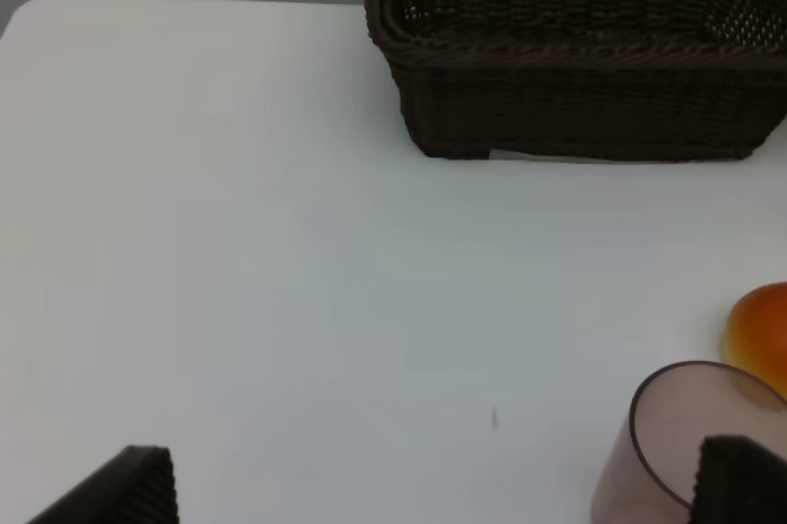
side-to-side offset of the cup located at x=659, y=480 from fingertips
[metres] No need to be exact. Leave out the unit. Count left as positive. -0.09
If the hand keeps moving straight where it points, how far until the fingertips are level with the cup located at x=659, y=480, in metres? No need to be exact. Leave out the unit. 0.14
